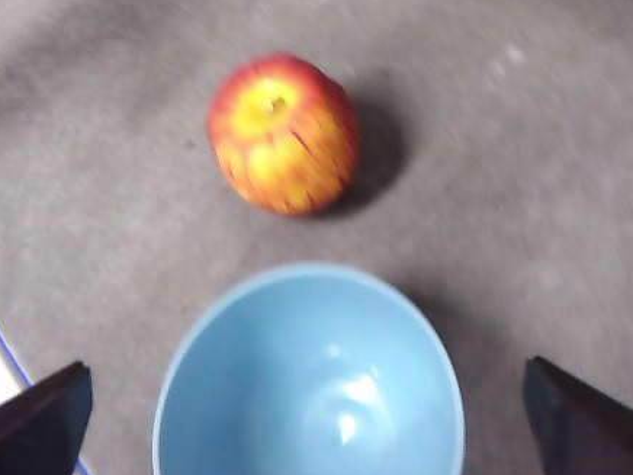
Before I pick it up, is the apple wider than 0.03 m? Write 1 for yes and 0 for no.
1
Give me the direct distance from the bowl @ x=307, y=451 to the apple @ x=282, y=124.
0.146 m
